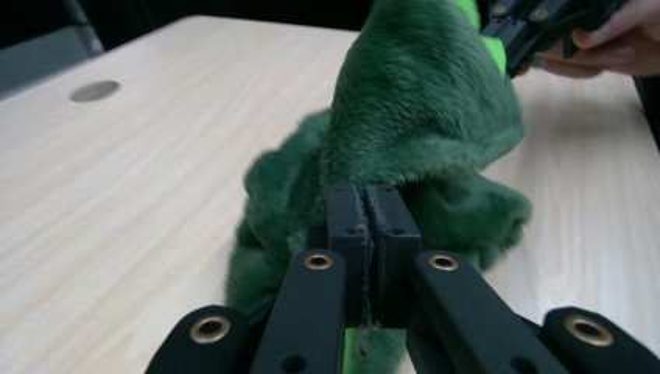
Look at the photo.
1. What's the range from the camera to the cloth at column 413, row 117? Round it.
10 cm
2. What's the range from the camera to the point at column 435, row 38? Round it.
12 cm
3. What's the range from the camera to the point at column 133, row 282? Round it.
19 cm
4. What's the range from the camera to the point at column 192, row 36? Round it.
48 cm
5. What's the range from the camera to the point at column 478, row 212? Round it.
12 cm
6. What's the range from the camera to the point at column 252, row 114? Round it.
32 cm
